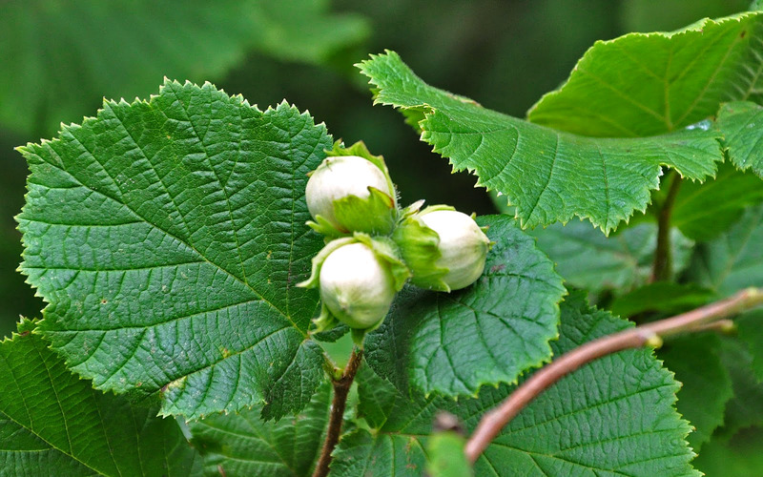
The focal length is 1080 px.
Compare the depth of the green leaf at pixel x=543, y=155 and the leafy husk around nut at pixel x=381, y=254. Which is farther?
The green leaf is farther.
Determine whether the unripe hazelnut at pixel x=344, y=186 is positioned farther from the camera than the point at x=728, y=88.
No
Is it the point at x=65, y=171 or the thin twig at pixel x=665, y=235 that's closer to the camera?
Should be the point at x=65, y=171.
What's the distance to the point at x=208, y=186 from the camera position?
It's roughly 22.5 cm from the lens.
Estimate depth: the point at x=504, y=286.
It's 21.3 cm away.
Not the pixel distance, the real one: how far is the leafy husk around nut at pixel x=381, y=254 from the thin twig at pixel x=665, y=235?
11.6 cm
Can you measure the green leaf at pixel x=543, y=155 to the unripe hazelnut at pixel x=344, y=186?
My estimate is 5.6 cm.
